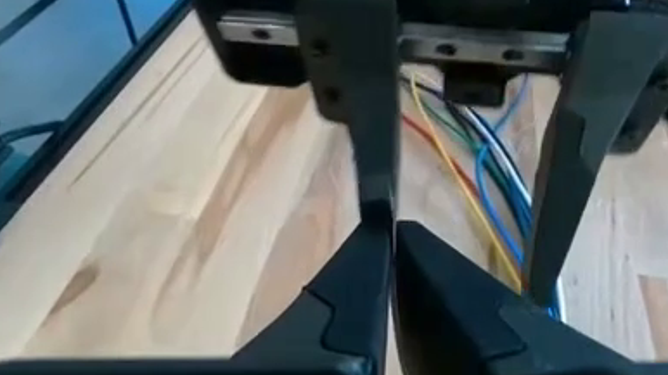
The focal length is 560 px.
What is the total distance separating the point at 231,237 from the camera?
0.289m

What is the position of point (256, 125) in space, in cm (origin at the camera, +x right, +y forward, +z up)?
(-4.8, 35.3, 3.9)

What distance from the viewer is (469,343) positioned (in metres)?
0.064

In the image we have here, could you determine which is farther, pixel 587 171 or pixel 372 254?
pixel 587 171

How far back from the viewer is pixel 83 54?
1963mm

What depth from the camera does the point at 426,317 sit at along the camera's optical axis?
3.21 inches

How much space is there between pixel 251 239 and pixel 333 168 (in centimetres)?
6.6

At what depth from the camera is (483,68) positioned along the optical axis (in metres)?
0.175

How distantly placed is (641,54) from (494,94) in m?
0.052

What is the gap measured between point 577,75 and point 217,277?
19.0 cm

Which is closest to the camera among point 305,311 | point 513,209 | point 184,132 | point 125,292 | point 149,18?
point 305,311

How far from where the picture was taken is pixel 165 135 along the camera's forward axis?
0.346m

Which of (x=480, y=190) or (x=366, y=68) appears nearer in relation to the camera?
(x=366, y=68)

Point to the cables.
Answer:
(478, 168)

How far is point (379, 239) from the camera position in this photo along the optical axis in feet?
0.307

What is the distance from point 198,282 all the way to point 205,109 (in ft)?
0.446

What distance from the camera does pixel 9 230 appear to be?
29.3 cm

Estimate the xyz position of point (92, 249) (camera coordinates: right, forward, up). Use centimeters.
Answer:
(-12.0, 28.4, -3.1)
